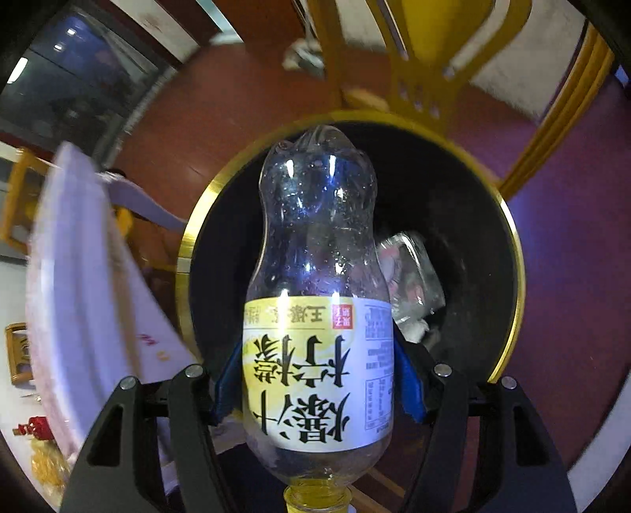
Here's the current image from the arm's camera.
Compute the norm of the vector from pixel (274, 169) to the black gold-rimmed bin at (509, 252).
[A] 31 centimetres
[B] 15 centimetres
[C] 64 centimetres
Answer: B
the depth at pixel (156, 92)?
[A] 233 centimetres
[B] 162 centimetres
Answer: B
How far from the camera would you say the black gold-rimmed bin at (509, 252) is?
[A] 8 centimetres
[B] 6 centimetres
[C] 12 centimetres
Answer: C
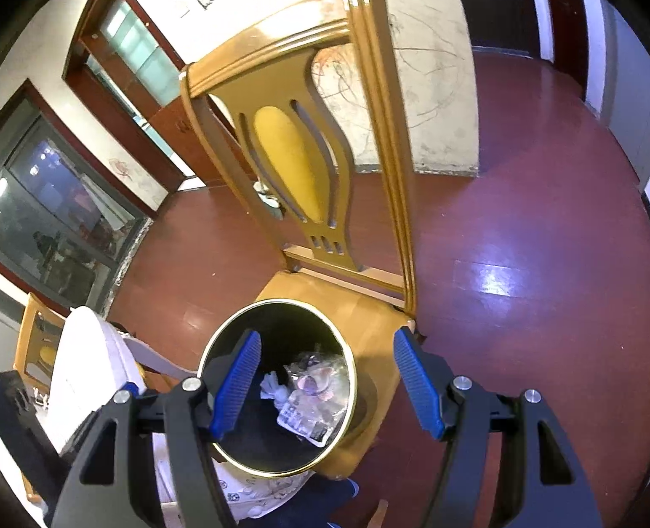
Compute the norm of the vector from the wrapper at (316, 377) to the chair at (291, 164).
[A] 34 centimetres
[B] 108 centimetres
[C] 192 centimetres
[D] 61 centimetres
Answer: A
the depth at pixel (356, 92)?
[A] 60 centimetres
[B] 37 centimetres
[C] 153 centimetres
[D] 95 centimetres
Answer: D
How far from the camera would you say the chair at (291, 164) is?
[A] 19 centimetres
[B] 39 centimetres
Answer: B
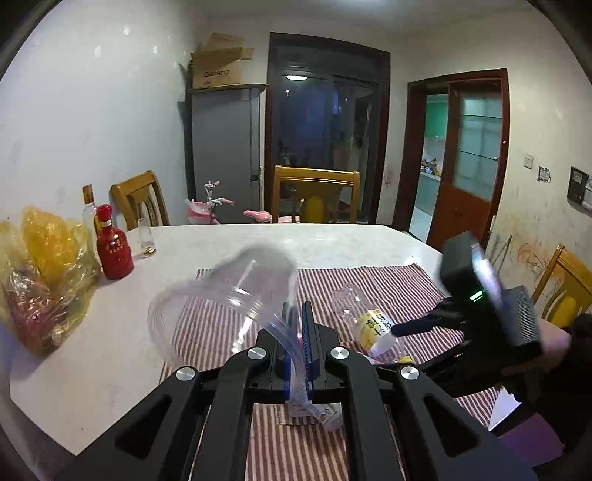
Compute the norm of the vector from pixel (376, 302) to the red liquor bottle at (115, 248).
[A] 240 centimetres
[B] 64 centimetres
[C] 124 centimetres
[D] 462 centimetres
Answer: B
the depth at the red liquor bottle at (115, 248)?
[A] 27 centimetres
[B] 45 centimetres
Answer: B
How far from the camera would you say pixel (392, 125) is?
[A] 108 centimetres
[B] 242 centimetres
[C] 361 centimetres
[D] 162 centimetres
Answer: B
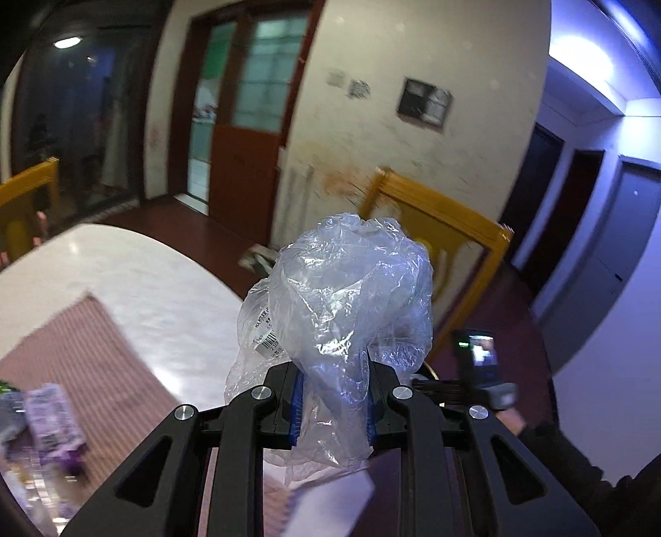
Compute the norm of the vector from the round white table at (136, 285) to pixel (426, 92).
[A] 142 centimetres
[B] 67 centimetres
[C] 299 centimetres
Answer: A
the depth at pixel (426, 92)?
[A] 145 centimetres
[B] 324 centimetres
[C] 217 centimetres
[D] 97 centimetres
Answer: D
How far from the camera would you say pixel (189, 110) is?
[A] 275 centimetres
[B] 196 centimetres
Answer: B
